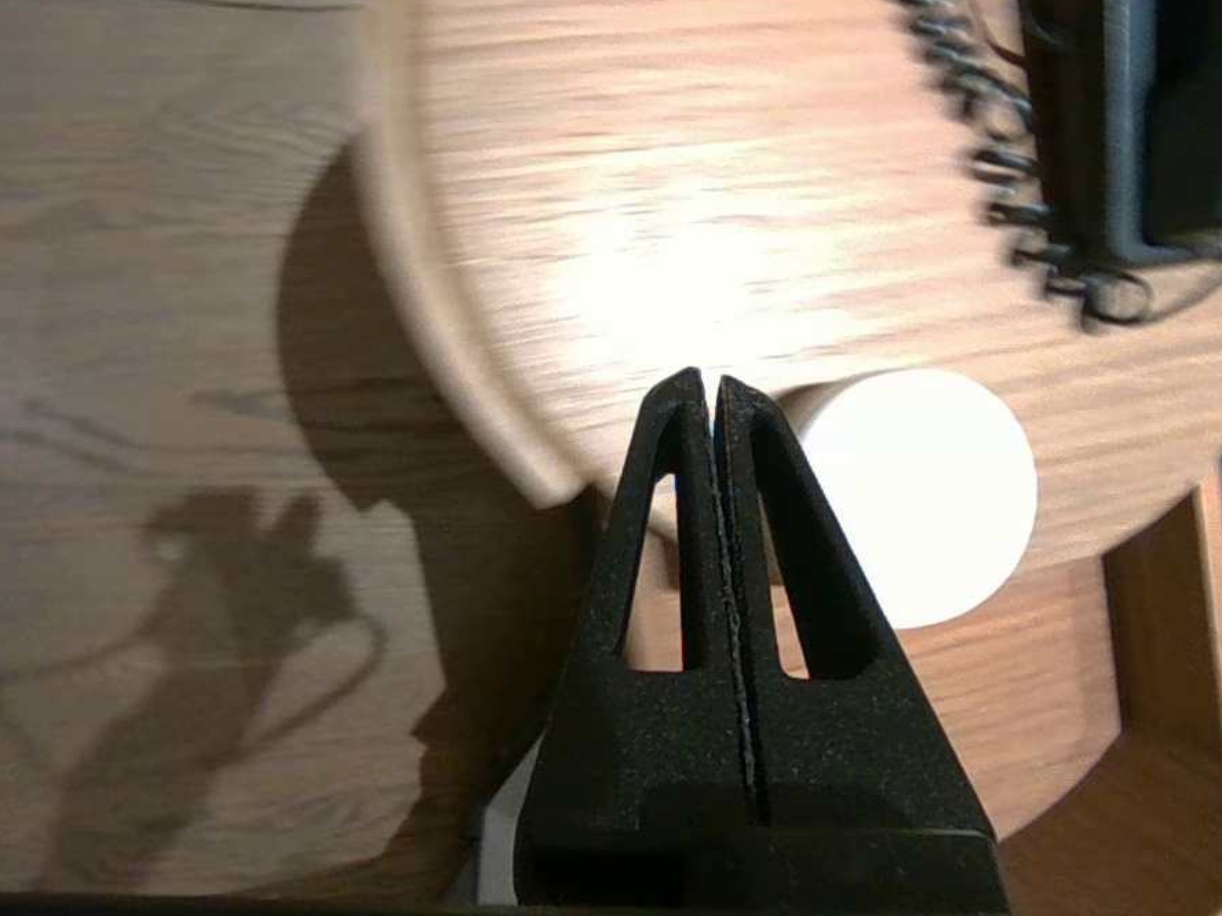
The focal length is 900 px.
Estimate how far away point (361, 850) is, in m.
0.86
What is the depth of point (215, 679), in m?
0.83
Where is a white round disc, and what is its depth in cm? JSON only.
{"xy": [914, 438], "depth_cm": 26.6}
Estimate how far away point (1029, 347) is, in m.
0.34
